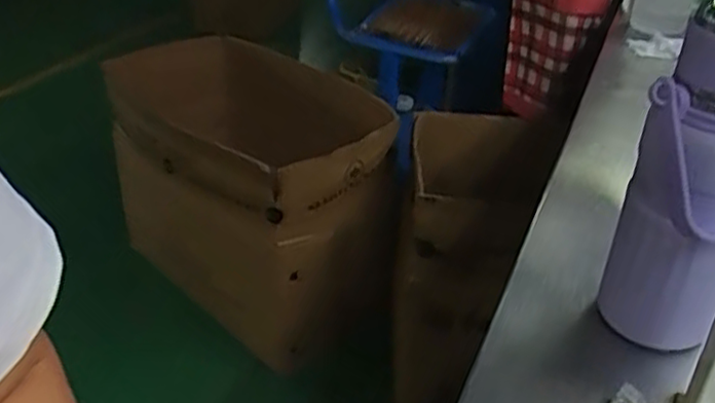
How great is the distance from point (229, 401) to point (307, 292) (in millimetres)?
353

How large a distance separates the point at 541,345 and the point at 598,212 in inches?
7.70

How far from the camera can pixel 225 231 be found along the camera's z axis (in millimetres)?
1363

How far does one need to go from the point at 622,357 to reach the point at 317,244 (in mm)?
794

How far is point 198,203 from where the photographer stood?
137.1 cm

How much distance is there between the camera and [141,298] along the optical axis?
1664 mm

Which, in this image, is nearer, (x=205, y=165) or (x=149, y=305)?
(x=205, y=165)

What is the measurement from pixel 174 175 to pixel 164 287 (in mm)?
377

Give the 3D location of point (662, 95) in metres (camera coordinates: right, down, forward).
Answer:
(0.203, -0.071, 0.476)

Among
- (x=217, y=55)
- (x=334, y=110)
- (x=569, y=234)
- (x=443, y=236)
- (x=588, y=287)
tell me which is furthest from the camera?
(x=217, y=55)

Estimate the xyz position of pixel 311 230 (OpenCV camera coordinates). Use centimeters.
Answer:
(-8.3, 5.3, 129.6)

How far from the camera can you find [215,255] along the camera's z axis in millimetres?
1426

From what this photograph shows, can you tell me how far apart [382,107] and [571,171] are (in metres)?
0.535

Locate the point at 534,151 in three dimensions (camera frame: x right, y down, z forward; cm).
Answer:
(28.6, -8.0, 115.2)

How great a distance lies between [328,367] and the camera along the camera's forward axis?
4.648 ft

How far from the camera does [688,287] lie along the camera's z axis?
56.2cm

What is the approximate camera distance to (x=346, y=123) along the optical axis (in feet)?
4.143

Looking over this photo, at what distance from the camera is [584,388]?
0.541m

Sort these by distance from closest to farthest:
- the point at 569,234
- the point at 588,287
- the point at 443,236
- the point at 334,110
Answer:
the point at 588,287 → the point at 569,234 → the point at 443,236 → the point at 334,110

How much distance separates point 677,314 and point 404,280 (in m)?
0.708

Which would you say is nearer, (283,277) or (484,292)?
(484,292)

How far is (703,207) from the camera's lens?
49.1 cm

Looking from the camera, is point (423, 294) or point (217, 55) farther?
point (217, 55)
